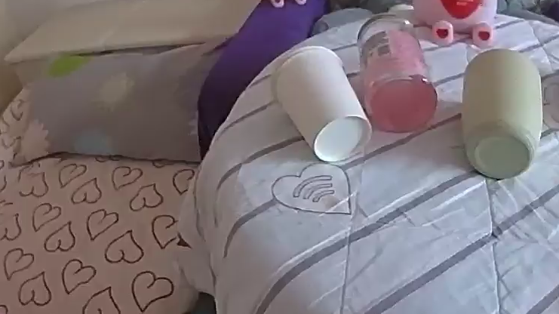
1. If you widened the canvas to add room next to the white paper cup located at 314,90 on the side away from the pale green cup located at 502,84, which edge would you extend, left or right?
left
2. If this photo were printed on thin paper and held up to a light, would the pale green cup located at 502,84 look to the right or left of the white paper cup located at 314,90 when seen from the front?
right
